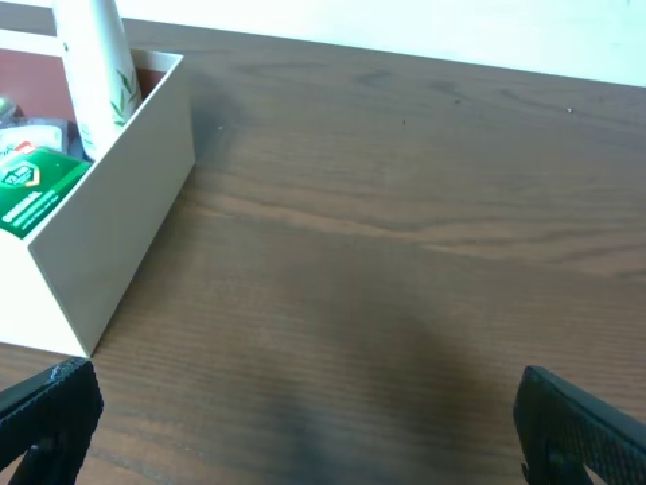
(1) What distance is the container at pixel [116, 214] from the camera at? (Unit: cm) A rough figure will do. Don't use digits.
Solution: Twenty-four centimetres.
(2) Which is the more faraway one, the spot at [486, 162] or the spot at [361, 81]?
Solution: The spot at [361, 81].
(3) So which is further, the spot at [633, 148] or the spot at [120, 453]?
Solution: The spot at [633, 148].
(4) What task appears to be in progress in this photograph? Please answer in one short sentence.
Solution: A gripper with open jaws appears to be positioned over the surface, possibly to pick up or place an item, although the exact task is unclear.
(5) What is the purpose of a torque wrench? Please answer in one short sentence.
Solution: A torque wrench is used to tighten a fastener to a specified torque.
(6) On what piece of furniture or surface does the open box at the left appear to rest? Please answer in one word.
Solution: Table
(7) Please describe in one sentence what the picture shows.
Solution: The picture shows two dark gripper fingers over a brown wood-grained surface, with an open white box at the left holding a green packet, a white cylindrical item and other small items.
